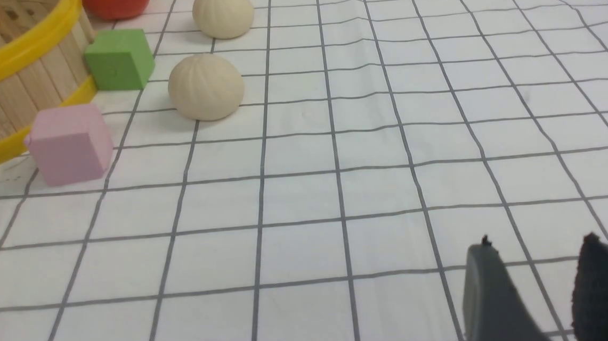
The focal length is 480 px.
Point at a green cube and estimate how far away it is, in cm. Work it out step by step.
Location: (120, 60)
Edges: (118, 30), (120, 89)
Apparent size = √((120 - 118)² + (89 - 30)²) = 59 px
Actual size ≈ 4.6 cm
Depth = focal length × actual size / apparent size = 480 × 4.6 / 59 = 37.4 cm
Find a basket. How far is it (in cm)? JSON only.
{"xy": [44, 30], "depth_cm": 32.0}
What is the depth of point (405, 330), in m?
0.236
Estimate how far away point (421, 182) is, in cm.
30.6
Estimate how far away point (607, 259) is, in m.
0.103
